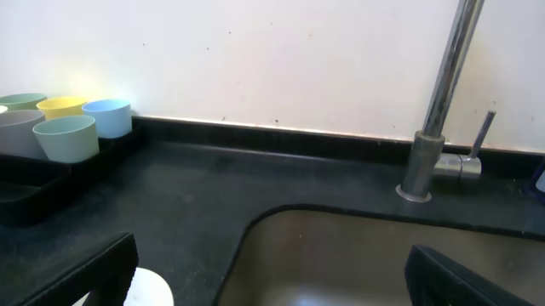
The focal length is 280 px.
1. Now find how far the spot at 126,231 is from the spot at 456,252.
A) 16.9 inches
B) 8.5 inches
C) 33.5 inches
A
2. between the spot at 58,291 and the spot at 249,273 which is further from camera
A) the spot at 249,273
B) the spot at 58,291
A
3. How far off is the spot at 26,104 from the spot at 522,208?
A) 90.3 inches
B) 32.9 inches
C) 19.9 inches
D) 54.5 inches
B
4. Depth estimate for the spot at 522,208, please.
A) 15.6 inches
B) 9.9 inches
A
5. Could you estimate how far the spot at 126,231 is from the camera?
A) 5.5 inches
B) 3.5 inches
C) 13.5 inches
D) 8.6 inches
C
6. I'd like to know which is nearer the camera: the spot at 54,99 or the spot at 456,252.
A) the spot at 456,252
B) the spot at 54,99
A
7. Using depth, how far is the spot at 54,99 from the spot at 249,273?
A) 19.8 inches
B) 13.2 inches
A
